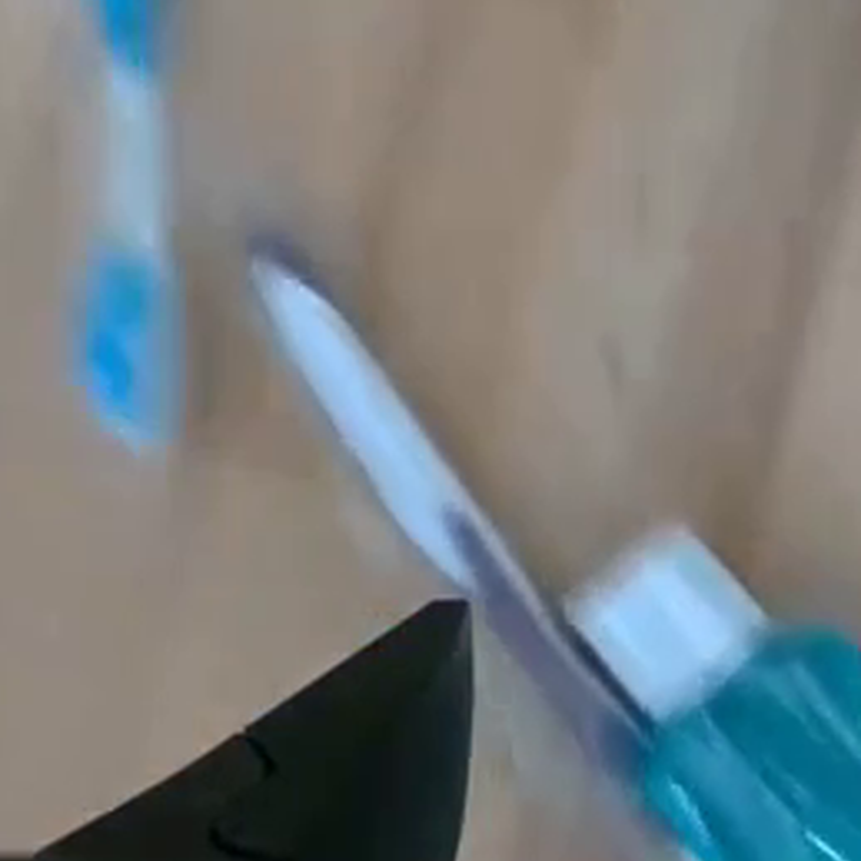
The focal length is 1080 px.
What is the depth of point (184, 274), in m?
0.179
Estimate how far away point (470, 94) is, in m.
0.172
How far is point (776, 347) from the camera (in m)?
0.165
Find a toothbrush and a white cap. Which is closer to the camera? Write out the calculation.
Toothbrush: at (124, 350), depth: about 17.7 cm
White cap: at (666, 616), depth: about 15.0 cm
Comparison: 15.0 < 17.7
Closer to the camera: white cap
